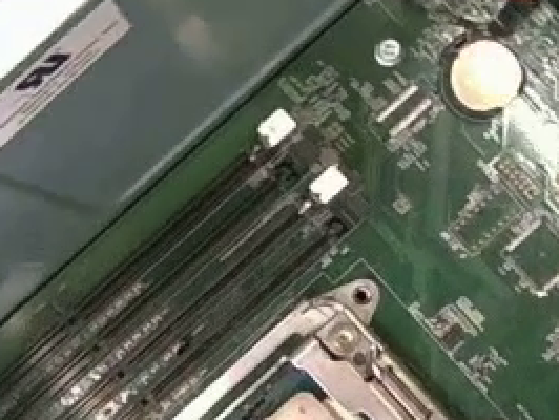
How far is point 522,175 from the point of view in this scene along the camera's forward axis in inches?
9.40

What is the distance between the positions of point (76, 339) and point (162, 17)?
0.393 ft

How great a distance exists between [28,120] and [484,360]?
5.89 inches

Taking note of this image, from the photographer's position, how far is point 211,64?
19.2 cm

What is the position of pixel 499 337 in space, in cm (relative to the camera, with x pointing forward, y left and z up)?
(23.5, -6.2, -3.6)

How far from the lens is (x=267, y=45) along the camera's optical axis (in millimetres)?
218

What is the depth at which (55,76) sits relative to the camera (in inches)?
5.18

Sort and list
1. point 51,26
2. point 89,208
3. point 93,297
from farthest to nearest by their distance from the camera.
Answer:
point 93,297 → point 89,208 → point 51,26

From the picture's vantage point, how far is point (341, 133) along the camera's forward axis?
240 millimetres

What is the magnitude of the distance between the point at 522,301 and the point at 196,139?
10.3 cm

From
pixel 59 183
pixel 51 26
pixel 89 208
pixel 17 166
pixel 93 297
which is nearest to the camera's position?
pixel 51 26

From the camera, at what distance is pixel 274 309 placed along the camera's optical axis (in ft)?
0.77

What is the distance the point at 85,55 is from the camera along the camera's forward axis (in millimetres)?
134

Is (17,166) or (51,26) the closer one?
(51,26)

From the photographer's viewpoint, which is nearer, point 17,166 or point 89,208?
point 17,166

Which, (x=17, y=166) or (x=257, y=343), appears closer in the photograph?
(x=17, y=166)

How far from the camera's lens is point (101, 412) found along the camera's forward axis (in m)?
0.23

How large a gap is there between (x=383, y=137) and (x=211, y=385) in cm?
8.6

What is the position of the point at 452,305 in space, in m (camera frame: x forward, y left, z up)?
(0.236, -0.049, -0.027)

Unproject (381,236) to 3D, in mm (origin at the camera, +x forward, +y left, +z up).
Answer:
(238, -29, -8)

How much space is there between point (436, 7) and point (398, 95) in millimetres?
27

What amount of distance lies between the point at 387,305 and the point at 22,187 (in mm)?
114

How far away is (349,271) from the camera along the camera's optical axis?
23.7 cm
